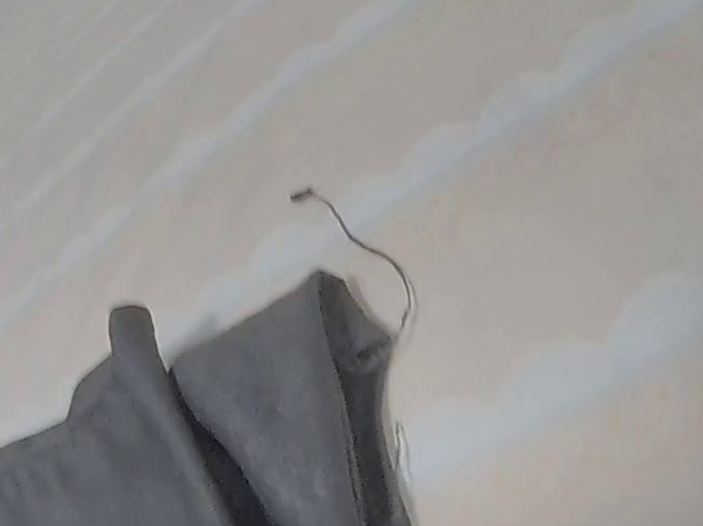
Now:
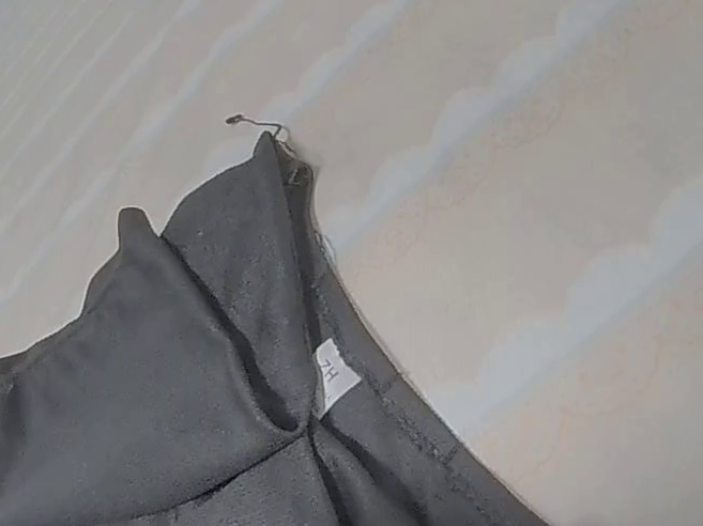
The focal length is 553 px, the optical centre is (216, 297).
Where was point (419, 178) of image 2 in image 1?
[583, 400]
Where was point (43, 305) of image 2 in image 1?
[26, 367]
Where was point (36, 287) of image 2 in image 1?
[23, 335]
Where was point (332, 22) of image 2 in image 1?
[463, 80]
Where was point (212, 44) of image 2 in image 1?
[280, 63]
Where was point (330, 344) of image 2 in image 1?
out of view
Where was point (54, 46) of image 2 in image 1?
[83, 11]
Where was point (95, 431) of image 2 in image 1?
out of view
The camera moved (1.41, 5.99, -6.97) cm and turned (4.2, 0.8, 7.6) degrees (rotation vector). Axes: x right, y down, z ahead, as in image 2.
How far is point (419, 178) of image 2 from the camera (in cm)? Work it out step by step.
Match in image 1: (583, 400)
Lens distortion: too large to triangulate
Depth by eye ~ 17.7 cm
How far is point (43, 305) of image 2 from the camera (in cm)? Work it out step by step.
Match in image 1: (26, 367)
Lens distortion: small
With the camera's turn undone = (26, 367) rotated by (-4.2, -0.8, -7.6) degrees = (29, 435)
Parallax in y = 435 - 305 = 130 px
Pixels from centre = 435 - 297 = 138 px
Depth = (focal length * move down - pixels from centre * move ahead) / parallax = (553 * 5.99 - 138 * (-6.97)) / 130 = (3312.47 - (-961.86)) / 130 = 4274.33 / 130 = 32.9 cm
